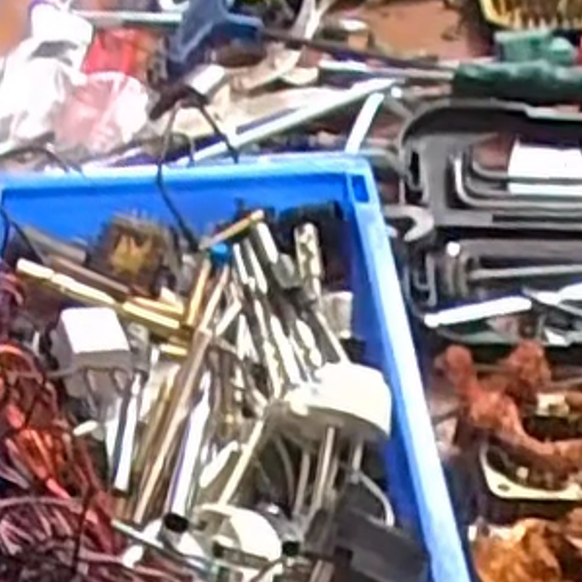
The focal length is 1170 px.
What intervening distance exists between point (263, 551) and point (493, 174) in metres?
0.382

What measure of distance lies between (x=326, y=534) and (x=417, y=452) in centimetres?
8.2

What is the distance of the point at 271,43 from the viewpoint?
0.859 metres

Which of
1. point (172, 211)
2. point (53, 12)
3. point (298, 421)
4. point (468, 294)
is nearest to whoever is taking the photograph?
point (298, 421)

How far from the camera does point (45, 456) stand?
1.610 feet

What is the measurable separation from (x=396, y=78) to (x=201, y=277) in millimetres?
286

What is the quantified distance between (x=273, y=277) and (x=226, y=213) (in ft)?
0.225

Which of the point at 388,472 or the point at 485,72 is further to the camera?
the point at 485,72

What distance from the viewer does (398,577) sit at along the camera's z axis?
442 millimetres

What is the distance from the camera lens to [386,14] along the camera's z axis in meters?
0.917

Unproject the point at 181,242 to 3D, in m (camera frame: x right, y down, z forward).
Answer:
(-0.059, -0.026, 0.624)

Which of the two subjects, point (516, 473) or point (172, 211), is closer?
point (516, 473)

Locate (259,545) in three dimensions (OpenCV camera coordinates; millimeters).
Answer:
(-12, 100, 467)

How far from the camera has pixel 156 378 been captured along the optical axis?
56.5cm

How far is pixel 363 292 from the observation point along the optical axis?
1.989ft

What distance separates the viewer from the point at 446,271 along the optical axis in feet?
2.271

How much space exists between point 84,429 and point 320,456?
0.105m

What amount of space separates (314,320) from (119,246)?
109 millimetres

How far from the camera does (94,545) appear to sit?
48.2 centimetres

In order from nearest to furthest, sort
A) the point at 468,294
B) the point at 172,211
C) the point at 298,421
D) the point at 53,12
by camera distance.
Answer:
1. the point at 298,421
2. the point at 172,211
3. the point at 468,294
4. the point at 53,12

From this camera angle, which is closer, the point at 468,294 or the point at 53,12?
the point at 468,294

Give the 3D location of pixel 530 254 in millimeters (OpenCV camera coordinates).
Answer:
(141, -22, 698)

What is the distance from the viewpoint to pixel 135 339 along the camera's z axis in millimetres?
566
